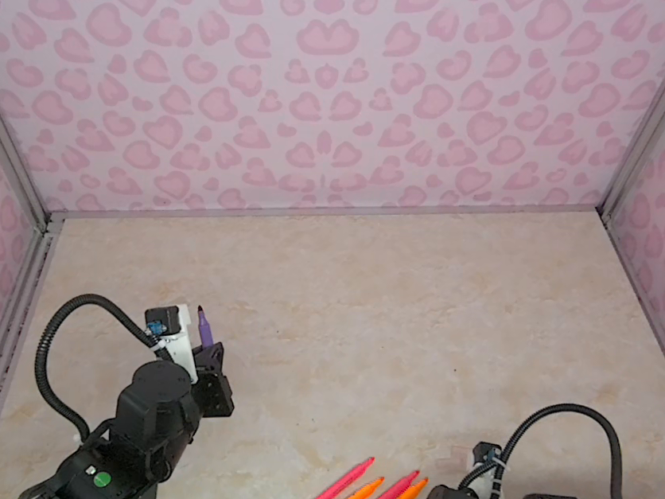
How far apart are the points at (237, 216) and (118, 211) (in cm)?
25.7
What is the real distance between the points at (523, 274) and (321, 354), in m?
0.422
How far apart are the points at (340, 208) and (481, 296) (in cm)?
34.8
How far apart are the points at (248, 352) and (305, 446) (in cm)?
19.3
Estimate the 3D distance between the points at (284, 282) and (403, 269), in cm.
23.0
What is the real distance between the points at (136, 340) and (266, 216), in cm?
63.5
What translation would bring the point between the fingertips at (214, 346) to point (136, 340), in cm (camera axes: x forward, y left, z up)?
-14.5, 6.4, 2.7
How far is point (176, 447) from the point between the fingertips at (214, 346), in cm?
18.3
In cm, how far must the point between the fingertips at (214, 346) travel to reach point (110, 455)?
21.7
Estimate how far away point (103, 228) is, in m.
1.226
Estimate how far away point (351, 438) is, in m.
0.927
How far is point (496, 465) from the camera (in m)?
0.744
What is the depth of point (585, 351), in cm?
102.8
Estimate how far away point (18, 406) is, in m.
0.966
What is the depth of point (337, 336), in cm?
104.3
